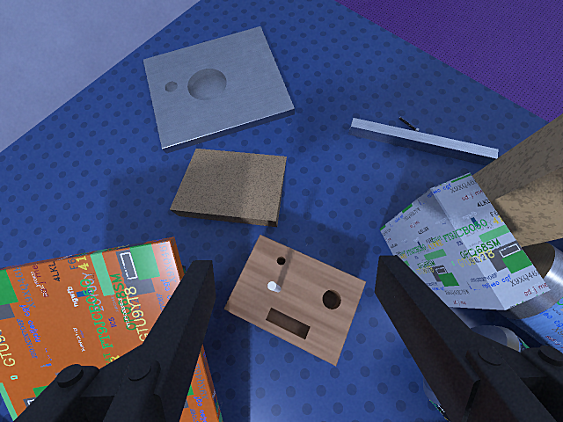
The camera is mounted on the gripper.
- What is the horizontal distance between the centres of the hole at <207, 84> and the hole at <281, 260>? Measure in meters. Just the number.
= 0.223
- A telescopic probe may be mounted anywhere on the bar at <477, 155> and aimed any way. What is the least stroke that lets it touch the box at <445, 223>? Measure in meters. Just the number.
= 0.078
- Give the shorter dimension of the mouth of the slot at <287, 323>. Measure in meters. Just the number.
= 0.010
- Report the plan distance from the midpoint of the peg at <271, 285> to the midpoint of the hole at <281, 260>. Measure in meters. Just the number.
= 0.022
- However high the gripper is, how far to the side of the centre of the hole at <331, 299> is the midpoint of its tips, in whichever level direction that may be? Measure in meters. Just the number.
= 0.029
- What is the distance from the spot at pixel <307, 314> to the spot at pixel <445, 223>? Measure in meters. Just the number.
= 0.112
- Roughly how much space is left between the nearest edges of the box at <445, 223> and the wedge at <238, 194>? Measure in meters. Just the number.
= 0.098
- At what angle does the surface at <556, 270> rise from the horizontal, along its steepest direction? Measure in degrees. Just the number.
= 4
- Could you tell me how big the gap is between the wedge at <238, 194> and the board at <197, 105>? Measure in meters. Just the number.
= 0.005
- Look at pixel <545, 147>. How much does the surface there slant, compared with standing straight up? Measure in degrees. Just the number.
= 0
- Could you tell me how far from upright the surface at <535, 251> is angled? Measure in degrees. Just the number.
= 0
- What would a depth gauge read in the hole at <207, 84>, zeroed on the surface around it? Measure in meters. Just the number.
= 0.009
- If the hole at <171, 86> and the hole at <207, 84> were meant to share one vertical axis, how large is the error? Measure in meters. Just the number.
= 0.042
